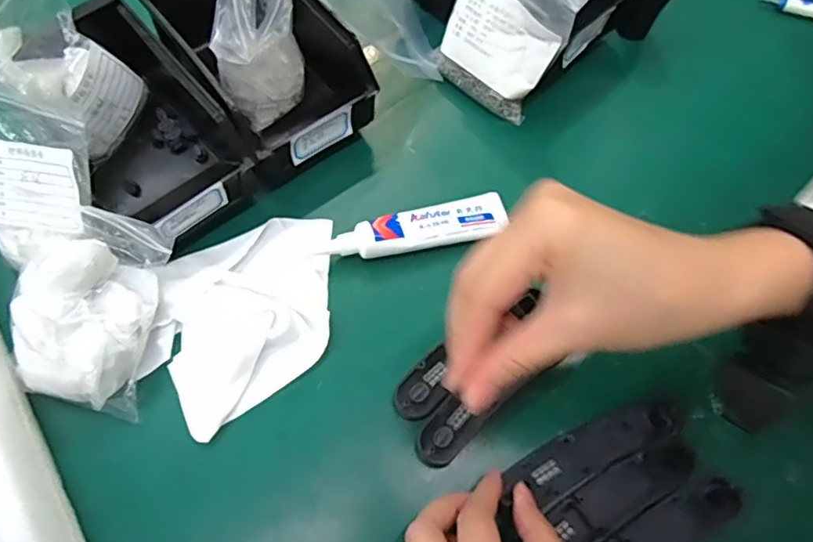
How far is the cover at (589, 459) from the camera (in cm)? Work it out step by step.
Edge pixels: (505, 501), (673, 402)
True size ≈ 11.6 cm
Size in pixels = √((673 - 505)² + (501 - 402)²) = 195 px
Focal length ≈ 590 px
Distance from the camera = focal length · true size / size in pixels = 590 · 11.6 / 195 = 35.1 cm
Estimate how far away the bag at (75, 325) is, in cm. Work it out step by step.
Edge pixels: (94, 239), (94, 410)
True size ≈ 10.5 cm
Size in pixels = 410 - 239 = 171 px
Distance from the camera = focal length · true size / size in pixels = 590 · 10.5 / 171 = 36.2 cm
